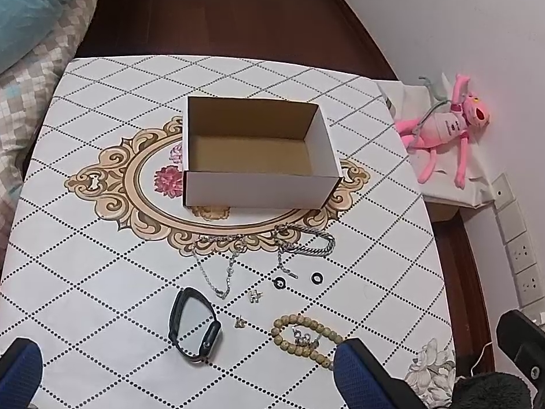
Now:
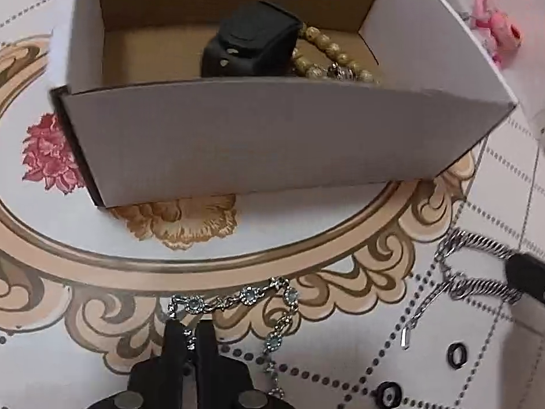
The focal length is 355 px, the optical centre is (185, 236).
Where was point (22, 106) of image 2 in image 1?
[152, 161]
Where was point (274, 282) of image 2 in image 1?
[239, 235]
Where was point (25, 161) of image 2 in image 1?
[155, 184]
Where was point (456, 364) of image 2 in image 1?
[316, 282]
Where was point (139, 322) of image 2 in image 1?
[192, 241]
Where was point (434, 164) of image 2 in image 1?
[313, 202]
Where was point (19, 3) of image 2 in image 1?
[145, 105]
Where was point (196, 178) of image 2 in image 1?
[217, 198]
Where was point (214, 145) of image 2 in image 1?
[222, 188]
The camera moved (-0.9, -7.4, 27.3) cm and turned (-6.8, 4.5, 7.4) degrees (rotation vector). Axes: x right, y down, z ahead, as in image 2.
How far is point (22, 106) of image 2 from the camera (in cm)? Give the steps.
In image 1: (152, 161)
Lens distortion: too large to triangulate
Depth by eye ≈ 16.1 cm
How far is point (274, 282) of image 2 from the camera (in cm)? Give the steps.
In image 1: (239, 235)
Lens distortion: small
With the camera's turn undone = (239, 235) rotated by (6.8, -4.5, -7.4) degrees = (208, 188)
Parallax in y = 188 − 282 = -94 px
Pixels from centre = 188 − 236 = -48 px
Depth = (focal length × move down − pixels from centre × move ahead) ÷ parallax = (355 × (-7.4) − (-48) × 27.3) ÷ (-94) = (-2627 − (-1310.4)) ÷ (-94) = -1316.6 ÷ (-94) = 14.0 cm
